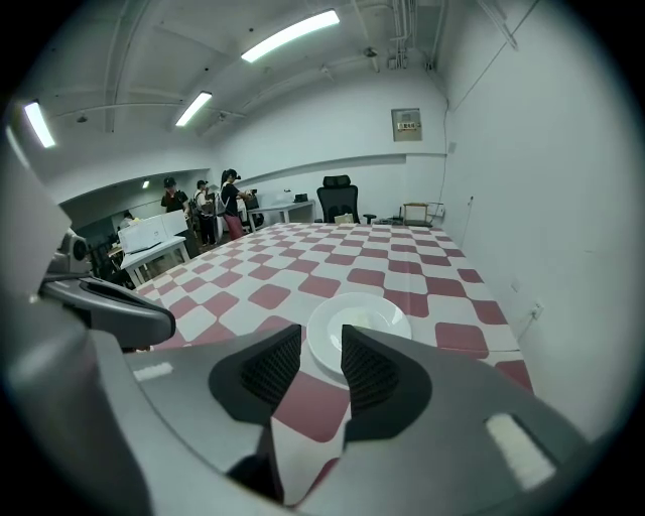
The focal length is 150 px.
**How far is the plate seen at (375, 320) from where the picture was taken (m)? No need to be exact. Number only.**
0.2

**What is the range offset of point (241, 128) behind the office chair seen at (337, 199) (m)? No need to be exact. Number only.**
1.0

**Is point (351, 172) less than 4.8m from the camera? (yes/no)**
yes

**Quick one: depth of point (403, 186) (m)? No need to be exact. Number only.**
2.3

**ok so point (444, 179) and point (292, 115), which one is further away from the camera in this shot**
point (292, 115)

**How much larger is the depth of point (308, 132) than that of point (324, 230) (m)? No need to be exact. Number only.**
1.7

**What distance separates point (444, 179) from the office chair seen at (337, 199) (m)? No need to be exact. Number only.**
1.8

